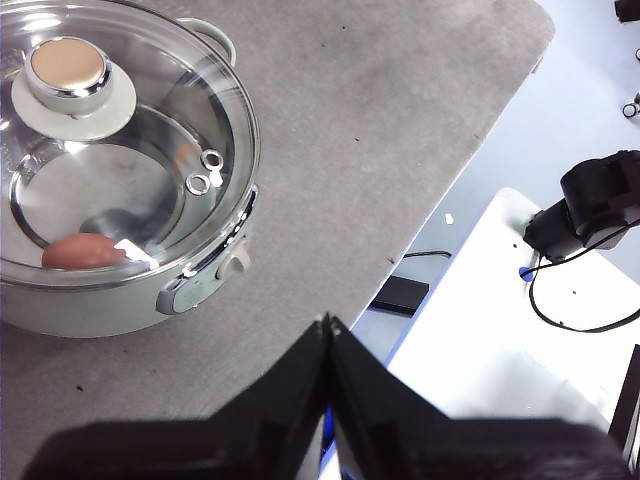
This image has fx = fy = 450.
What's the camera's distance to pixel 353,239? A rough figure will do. 51 centimetres
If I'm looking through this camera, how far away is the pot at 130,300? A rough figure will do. 31 centimetres
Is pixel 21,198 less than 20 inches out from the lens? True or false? true
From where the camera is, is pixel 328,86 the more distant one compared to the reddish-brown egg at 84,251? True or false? true
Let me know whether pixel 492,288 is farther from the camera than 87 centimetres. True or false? false
